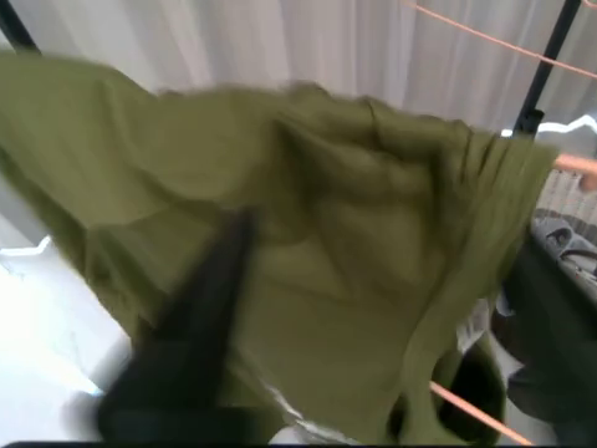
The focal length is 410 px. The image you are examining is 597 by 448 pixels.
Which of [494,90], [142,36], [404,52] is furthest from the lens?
[494,90]

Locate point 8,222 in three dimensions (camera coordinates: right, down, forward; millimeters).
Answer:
(-961, -6, 1426)

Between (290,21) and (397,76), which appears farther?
(397,76)

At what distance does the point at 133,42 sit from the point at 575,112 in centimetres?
168.7

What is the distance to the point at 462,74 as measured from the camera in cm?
135.7

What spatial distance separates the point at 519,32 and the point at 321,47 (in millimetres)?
671

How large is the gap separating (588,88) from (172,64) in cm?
155.6

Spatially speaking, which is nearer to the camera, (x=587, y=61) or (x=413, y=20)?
(x=413, y=20)

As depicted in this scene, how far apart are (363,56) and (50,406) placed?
136.3cm

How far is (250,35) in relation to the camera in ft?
3.726

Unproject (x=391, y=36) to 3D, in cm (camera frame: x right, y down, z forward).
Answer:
(28.3, -56.7, 119.8)

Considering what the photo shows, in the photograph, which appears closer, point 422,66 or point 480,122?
point 422,66

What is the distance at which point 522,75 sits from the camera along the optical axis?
1.401m

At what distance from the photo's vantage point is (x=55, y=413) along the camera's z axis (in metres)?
1.169

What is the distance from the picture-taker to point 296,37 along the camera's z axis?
1.160 m

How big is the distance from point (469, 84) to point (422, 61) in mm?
233

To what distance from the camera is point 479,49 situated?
50.94 inches

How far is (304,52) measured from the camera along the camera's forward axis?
1201 millimetres

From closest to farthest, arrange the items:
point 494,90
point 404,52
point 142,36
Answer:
point 142,36 → point 404,52 → point 494,90

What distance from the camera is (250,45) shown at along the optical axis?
1.158 metres

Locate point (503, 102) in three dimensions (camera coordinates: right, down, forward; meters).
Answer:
(0.793, -0.470, 1.490)

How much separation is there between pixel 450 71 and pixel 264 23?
65.9 centimetres

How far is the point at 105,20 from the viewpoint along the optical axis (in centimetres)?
104.7
